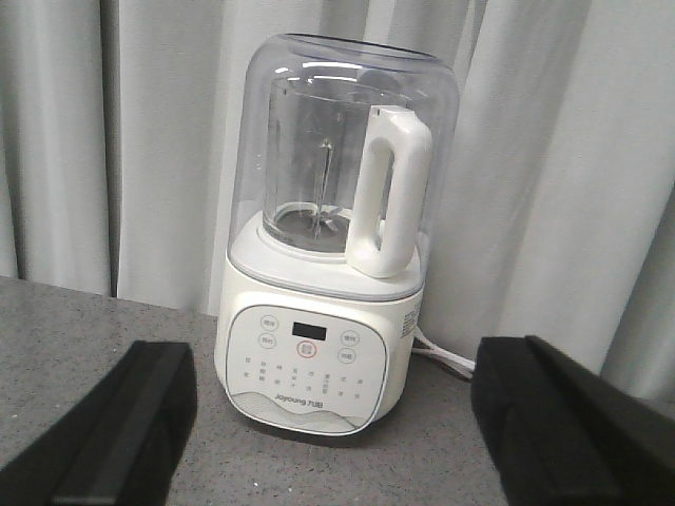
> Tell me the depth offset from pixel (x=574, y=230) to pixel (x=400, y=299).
-14.0 centimeters.
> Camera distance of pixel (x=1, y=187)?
66.8 centimeters.
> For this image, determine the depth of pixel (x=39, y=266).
71.9 centimeters.
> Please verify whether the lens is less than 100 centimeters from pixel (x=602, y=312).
Yep.
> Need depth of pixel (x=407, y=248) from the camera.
46.1 centimeters.
